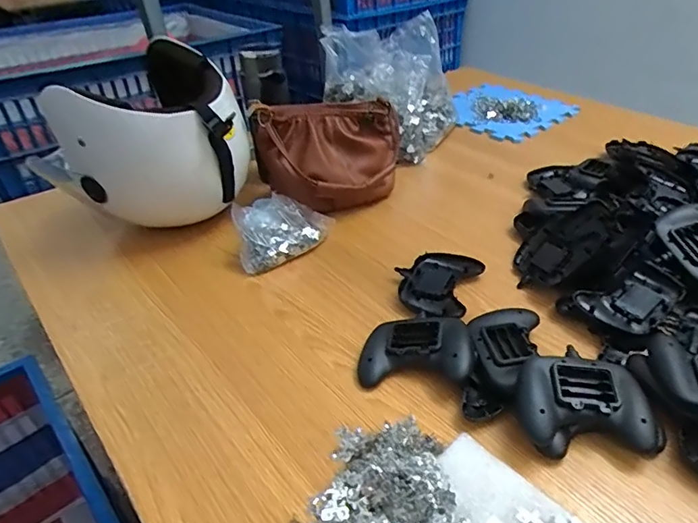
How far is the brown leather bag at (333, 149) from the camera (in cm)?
78.4
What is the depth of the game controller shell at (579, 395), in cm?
47.0
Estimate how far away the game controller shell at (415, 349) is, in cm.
53.5
